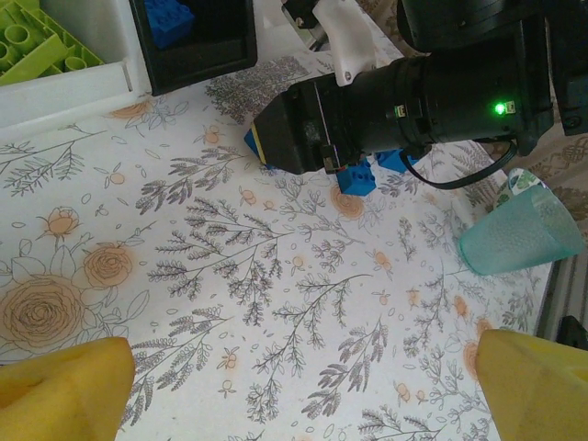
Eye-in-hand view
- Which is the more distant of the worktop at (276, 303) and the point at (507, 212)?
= point at (507, 212)
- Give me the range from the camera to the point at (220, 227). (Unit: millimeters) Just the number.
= 274
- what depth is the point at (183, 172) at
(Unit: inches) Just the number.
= 11.0
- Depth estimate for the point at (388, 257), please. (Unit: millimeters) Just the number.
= 350
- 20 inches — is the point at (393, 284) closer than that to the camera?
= yes
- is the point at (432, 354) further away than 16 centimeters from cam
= yes
